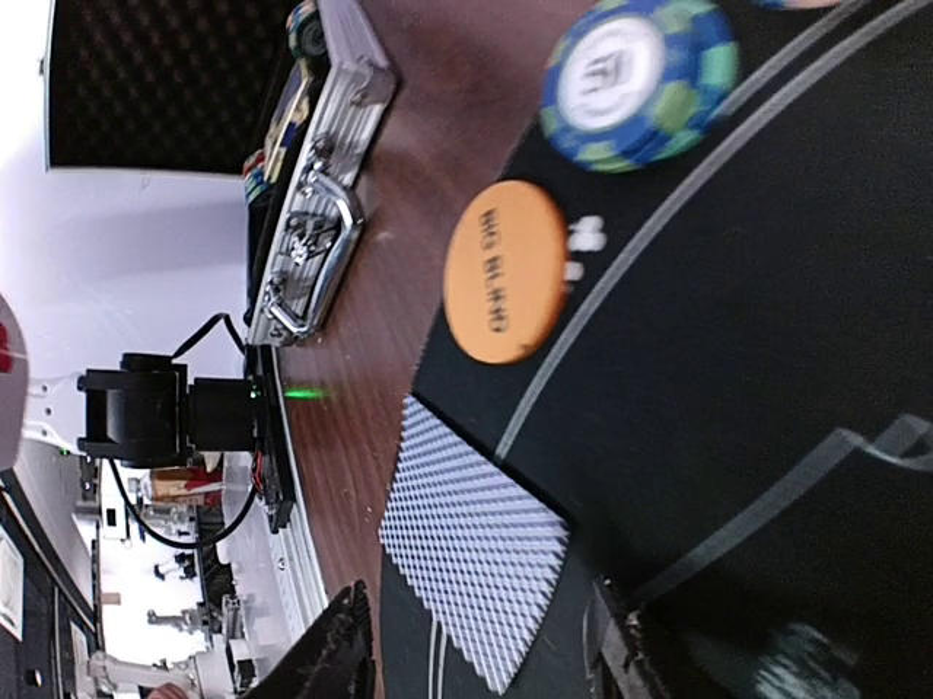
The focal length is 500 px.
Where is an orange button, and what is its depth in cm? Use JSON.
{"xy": [503, 270], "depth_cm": 12.6}
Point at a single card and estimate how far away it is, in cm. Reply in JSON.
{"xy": [474, 561], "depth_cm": 13.5}
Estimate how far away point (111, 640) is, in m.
2.142
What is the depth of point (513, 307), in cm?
12.2
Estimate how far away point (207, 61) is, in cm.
32.6
